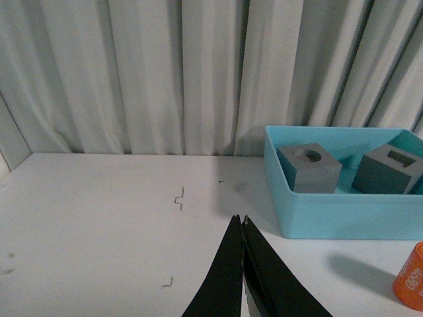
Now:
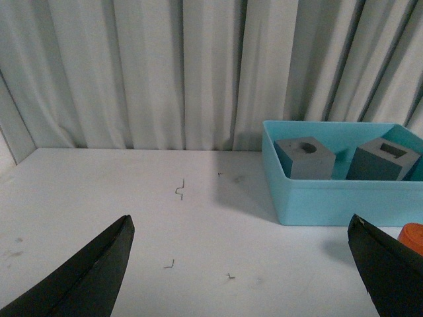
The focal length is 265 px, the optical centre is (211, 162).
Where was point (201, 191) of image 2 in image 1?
[201, 200]
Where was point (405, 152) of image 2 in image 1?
[414, 161]
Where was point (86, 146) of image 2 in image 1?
[82, 151]
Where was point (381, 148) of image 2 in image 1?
[389, 155]
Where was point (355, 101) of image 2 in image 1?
[361, 105]
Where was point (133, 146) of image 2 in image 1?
[130, 151]
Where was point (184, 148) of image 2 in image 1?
[184, 153]
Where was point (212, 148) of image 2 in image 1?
[212, 154]
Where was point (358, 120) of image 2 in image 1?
[364, 124]
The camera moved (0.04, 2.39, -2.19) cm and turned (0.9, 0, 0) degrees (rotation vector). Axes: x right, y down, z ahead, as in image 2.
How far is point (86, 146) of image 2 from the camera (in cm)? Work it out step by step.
In image 1: (82, 151)
Lens distortion: small
With the camera's turn undone = (82, 151) rotated by (-0.9, 0, 0) degrees = (82, 155)
Disparity in y = 155 − 146 = 9 px, too small to triangulate
Depth by eye ≈ 68.4 cm
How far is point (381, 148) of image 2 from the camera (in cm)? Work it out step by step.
In image 1: (389, 155)
Lens distortion: small
With the camera's turn undone = (389, 155) rotated by (-0.9, 0, 0) degrees = (389, 159)
Disparity in y = 159 − 148 = 11 px
Pixels from centre = 159 − 162 = -3 px
Depth = (focal length × move down − pixels from centre × move ahead) / disparity = (265 × 2.39 − (-3) × (-2.19)) / 11 = (633.35 − 6.57) / 11 = 626.78 / 11 = 57.0 cm
